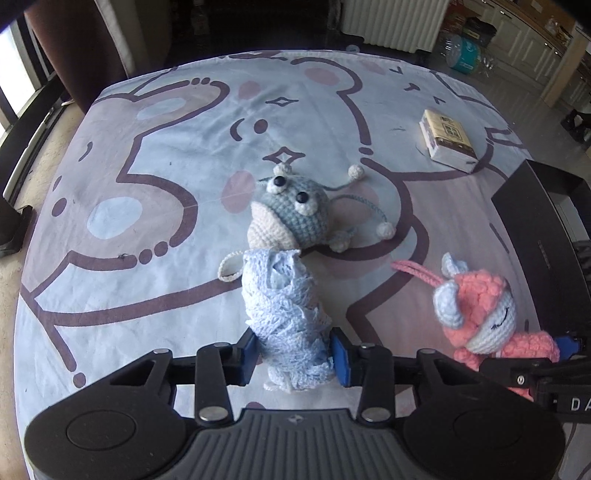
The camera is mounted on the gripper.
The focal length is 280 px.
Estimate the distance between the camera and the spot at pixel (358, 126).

About 264 mm

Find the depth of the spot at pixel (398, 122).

About 275 mm

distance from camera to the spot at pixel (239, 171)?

About 227 mm

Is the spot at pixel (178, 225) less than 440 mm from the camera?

Yes

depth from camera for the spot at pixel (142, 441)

About 46 mm

